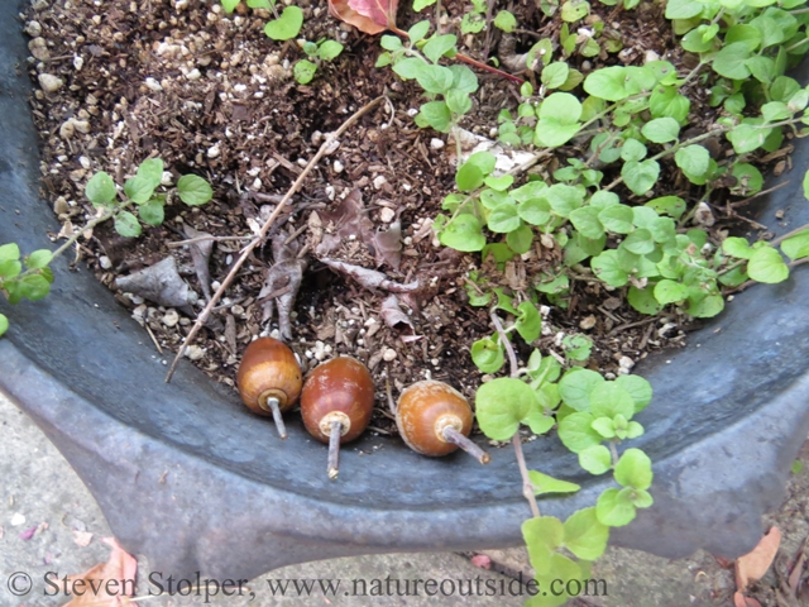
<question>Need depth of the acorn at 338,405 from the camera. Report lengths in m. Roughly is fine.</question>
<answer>About 0.22 meters from the camera.</answer>
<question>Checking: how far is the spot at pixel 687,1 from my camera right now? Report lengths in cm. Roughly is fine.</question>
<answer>That's 23 centimeters.</answer>
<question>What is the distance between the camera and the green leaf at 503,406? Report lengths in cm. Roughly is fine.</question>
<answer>It's 20 centimeters away.</answer>
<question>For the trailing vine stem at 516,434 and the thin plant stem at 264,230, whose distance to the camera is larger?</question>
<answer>I'd go with the thin plant stem.</answer>
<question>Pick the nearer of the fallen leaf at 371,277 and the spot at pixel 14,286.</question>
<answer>The spot at pixel 14,286 is closer.</answer>
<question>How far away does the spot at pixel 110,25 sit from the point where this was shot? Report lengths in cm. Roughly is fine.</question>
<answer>26 centimeters.</answer>
